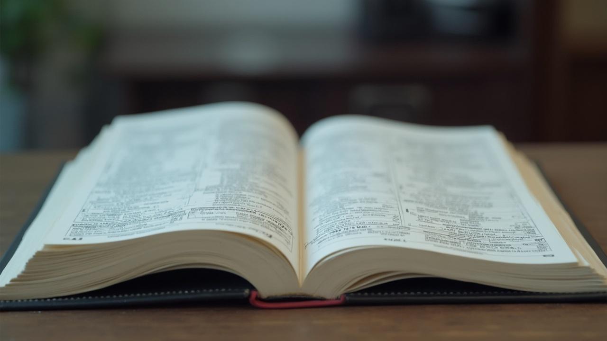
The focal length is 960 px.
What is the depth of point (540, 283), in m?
0.468
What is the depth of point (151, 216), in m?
0.485
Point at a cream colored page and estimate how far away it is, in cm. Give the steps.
Position in the image: (421, 193)
Edges: (307, 169), (574, 256)
Apparent span = sqrt((574 - 307)**2 + (256 - 169)**2) = 281 px
Actual span ~ 15.5 cm
Depth = focal length * actual span / apparent span = 960 * 15.5 / 281 = 53.0 cm
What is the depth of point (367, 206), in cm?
50.5
